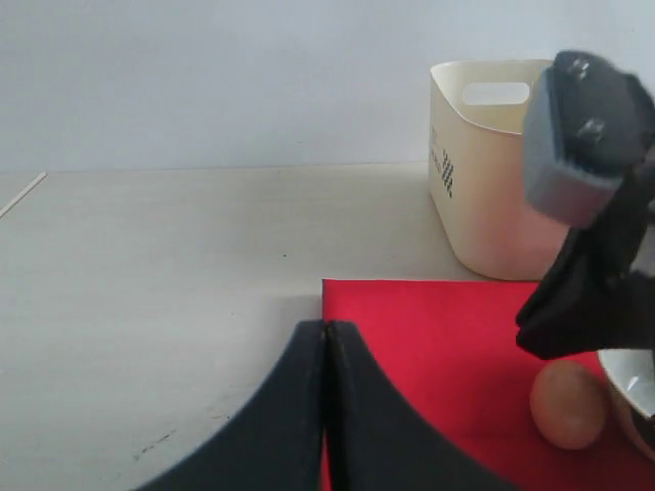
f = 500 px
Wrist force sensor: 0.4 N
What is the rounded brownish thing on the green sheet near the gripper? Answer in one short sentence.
The sheet is red, not green, and the thing on it looks smooth and egg-shaped.
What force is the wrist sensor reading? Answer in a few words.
0.4 N
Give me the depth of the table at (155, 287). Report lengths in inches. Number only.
18.5
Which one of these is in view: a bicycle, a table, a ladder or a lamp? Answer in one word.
Table
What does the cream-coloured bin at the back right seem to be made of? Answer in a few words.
Smooth, moulded plastic
